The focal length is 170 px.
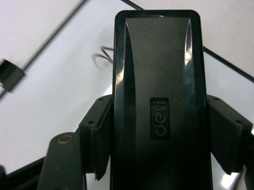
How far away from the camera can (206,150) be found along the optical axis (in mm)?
73

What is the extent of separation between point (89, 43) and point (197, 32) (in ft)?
0.253

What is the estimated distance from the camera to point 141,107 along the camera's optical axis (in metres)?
0.080

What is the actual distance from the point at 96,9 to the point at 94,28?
0.052 ft

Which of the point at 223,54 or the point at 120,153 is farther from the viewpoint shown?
the point at 223,54

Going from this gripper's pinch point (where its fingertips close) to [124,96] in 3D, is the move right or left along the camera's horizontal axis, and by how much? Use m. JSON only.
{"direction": "left", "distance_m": 0.021}

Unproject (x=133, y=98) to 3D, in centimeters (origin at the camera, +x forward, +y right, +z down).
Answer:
(8.1, 0.3, 0.2)

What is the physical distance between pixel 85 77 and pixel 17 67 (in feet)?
0.173

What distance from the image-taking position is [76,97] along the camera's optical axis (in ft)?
0.402

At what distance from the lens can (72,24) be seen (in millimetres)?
133

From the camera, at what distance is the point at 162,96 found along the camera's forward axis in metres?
0.079

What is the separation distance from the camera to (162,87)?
0.080 m

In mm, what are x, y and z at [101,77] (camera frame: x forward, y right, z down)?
(123, -18, -12)

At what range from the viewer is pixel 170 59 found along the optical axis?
82 millimetres

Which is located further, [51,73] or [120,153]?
[51,73]

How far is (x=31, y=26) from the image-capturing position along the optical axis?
14.2cm

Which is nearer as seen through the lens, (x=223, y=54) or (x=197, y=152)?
(x=197, y=152)

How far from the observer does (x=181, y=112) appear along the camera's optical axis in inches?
3.05

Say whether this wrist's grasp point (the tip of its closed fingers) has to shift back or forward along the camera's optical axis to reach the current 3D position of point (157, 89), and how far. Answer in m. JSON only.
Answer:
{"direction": "back", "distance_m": 0.032}

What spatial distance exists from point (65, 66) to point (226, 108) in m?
0.107

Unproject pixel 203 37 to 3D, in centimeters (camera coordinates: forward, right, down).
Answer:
(12.5, 5.8, -4.4)

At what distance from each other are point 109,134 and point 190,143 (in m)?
0.036

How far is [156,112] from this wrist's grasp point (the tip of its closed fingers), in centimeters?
3.4

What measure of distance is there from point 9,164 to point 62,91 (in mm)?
58

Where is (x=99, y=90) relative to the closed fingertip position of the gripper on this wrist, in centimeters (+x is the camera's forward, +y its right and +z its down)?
(0.9, -3.9, -1.1)
